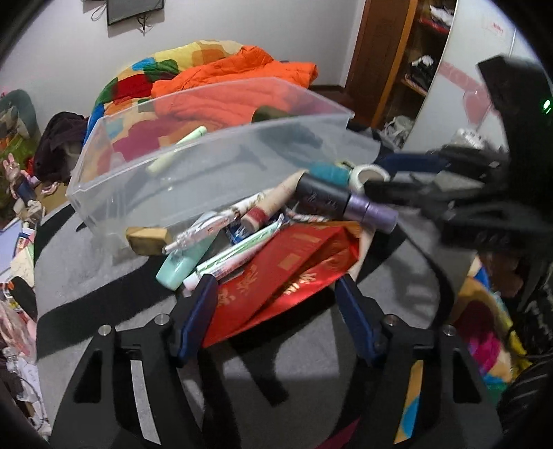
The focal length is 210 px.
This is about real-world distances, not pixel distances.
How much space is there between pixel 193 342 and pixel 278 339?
6.8 centimetres

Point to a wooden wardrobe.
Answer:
(387, 52)

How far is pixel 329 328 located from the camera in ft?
0.41

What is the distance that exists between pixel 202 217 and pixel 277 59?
2040 millimetres

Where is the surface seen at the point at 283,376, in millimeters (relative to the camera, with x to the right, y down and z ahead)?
(4, 93, 104)

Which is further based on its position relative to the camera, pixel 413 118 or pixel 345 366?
pixel 413 118

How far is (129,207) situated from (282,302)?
4.98 inches

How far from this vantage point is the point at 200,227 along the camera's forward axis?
0.467ft

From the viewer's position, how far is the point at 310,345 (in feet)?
0.39

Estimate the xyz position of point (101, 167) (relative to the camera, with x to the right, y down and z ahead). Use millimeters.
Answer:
(-179, -56, 156)

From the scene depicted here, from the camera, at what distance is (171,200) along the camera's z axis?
5.96 inches

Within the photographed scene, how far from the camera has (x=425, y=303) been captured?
5.31 inches

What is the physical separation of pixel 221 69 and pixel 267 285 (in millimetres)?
631

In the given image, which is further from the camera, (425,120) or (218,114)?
(425,120)

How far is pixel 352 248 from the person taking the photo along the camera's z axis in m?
0.12

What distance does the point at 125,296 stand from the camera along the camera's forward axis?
125 mm

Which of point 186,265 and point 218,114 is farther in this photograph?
point 218,114

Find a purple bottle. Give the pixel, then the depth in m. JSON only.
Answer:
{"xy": [346, 202], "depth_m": 0.162}

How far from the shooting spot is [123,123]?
7.61 inches

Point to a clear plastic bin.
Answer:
(114, 193)

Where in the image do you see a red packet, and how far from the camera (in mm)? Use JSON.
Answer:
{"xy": [283, 276], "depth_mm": 103}
